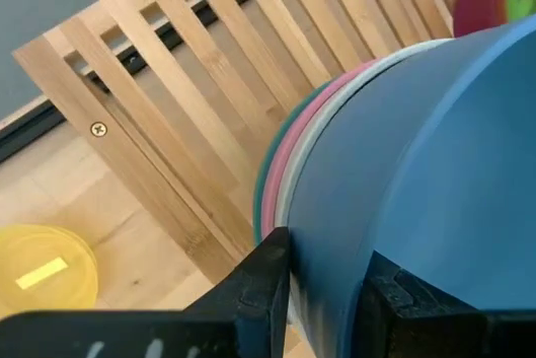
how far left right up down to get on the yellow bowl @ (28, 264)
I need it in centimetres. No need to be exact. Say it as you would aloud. Twenty-seven centimetres to the left, then thirteen centimetres down
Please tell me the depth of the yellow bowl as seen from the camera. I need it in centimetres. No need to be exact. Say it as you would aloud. Thirty-three centimetres
